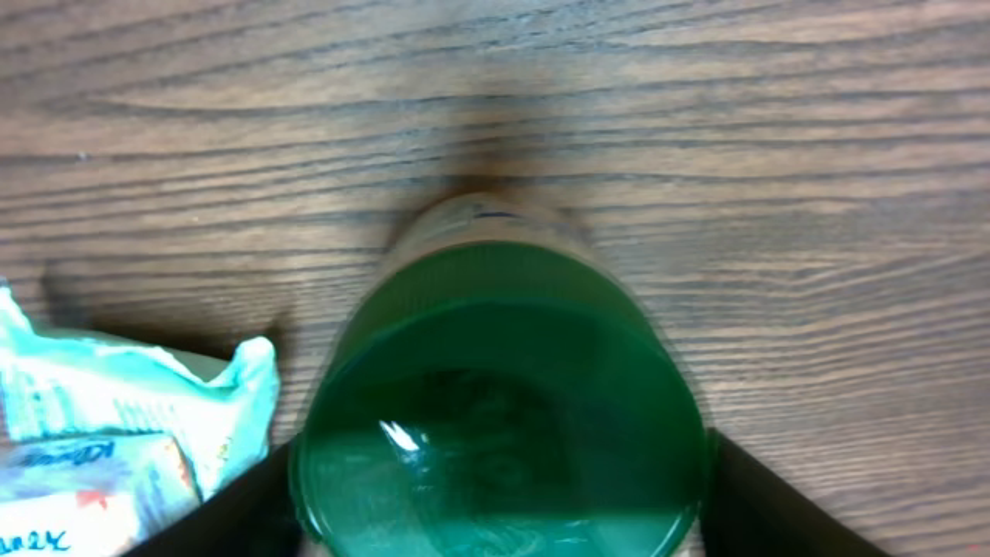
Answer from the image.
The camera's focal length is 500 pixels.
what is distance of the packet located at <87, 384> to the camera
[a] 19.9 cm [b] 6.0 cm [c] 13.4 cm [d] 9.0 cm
c
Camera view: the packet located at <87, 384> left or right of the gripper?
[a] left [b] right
a
